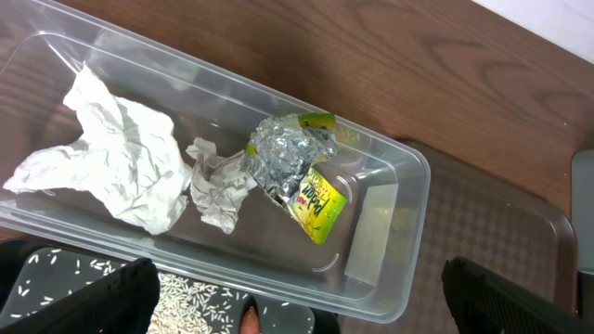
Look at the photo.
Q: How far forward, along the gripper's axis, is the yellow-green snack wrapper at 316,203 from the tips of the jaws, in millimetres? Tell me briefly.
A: That'd be 180 mm.
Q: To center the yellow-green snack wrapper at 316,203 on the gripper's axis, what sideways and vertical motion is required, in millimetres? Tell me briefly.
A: Go 18 mm to the right and 90 mm down.
